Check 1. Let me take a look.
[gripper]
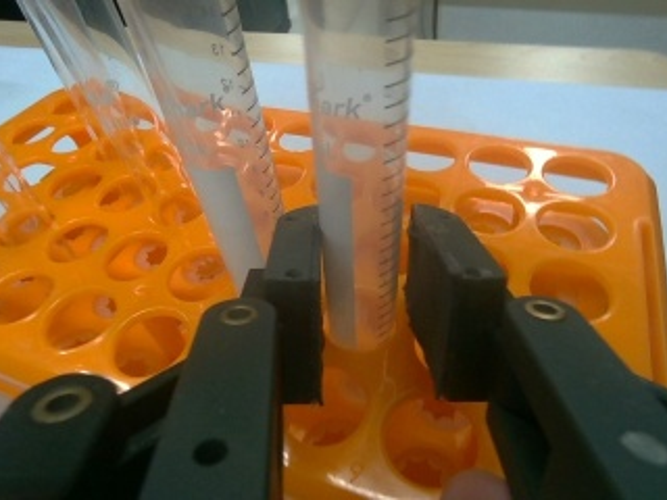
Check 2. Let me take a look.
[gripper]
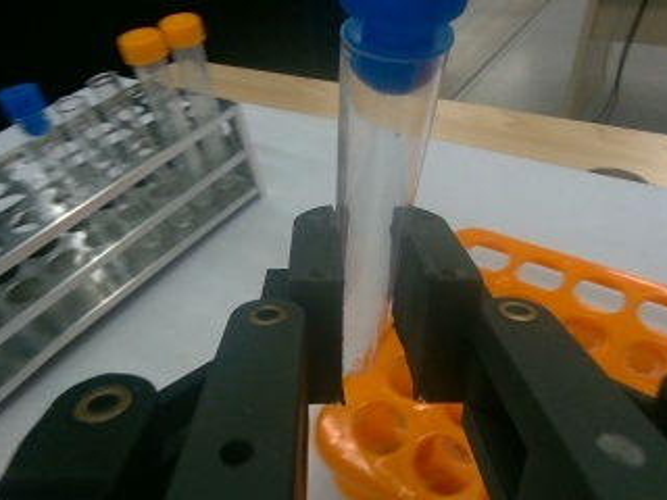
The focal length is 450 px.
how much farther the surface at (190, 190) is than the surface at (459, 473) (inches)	5.5
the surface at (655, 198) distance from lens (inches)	10.9
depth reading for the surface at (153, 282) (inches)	11.1
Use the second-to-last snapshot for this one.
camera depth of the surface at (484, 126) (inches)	9.5
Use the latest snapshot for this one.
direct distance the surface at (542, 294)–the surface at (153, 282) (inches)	8.7
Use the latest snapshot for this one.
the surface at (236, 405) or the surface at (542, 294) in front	surface at (236, 405)
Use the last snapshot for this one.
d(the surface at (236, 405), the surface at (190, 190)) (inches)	9.5
